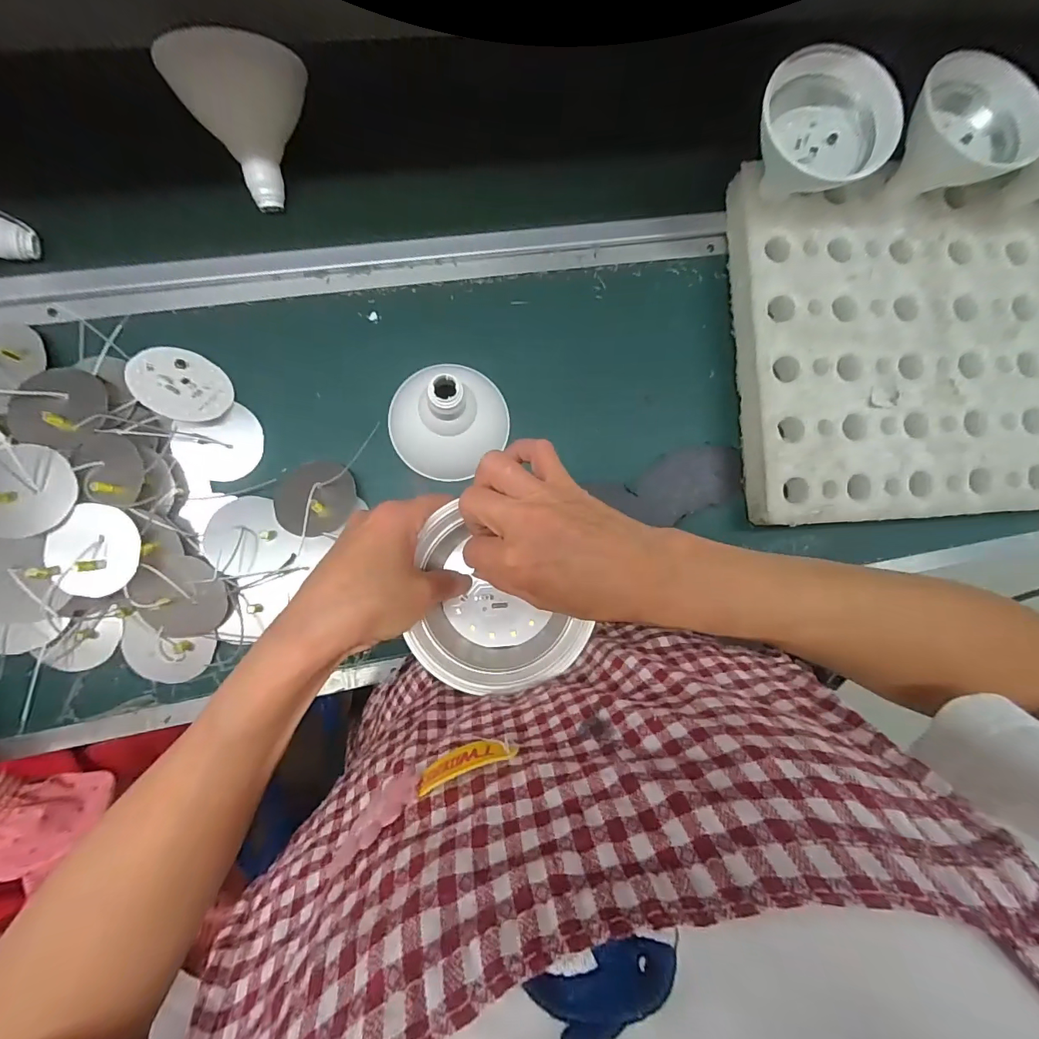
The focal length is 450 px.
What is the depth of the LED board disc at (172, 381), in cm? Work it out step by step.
Endpoints: (128, 360), (229, 410)
True size ≈ 9.9 cm
Apparent size = √((229 − 128)² + (410 − 360)²) = 113 px
Depth = focal length × true size / apparent size = 450 × 9.9 / 113 = 39.4 cm
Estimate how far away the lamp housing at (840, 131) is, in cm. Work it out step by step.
Endpoints: (831, 43), (831, 189)
True size ≈ 13.2 cm
Apparent size = 189 − 43 = 146 px
Depth = focal length × true size / apparent size = 450 × 13.2 / 146 = 40.7 cm
